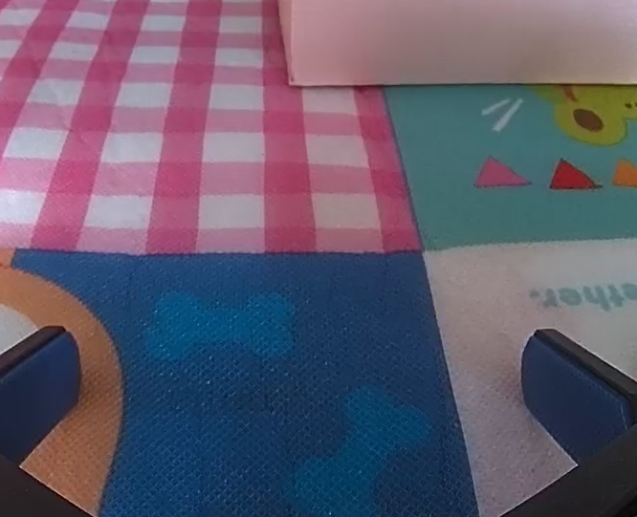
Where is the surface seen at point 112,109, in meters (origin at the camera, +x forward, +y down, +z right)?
(0.224, -0.048, -0.067)

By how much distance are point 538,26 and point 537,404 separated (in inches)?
5.72

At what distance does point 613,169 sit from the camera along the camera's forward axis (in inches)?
8.50

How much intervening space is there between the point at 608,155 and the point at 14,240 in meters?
0.18

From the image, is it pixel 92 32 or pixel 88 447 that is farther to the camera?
pixel 92 32

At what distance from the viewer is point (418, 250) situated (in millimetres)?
188

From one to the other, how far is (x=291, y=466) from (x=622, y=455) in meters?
0.08

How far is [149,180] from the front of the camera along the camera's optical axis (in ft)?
0.66

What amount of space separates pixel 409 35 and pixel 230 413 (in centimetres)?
14.1

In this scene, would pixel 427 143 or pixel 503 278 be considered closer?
pixel 503 278

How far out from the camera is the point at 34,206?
0.19 metres

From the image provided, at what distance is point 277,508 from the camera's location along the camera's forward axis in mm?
135

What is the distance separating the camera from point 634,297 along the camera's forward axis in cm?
17.7

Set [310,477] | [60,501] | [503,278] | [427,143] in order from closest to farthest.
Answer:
1. [60,501]
2. [310,477]
3. [503,278]
4. [427,143]

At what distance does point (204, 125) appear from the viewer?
8.74 inches

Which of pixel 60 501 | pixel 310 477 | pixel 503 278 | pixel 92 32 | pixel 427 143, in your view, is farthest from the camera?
pixel 92 32

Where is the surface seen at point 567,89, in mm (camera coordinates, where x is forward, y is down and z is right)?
(250, -61, 93)

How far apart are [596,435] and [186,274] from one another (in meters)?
0.11

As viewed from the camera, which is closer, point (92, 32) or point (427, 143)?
point (427, 143)

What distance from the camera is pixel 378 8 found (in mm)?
221

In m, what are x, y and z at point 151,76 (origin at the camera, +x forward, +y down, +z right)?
(0.240, -0.063, -0.059)

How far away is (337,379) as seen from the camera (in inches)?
6.23

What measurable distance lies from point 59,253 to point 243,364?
59 millimetres
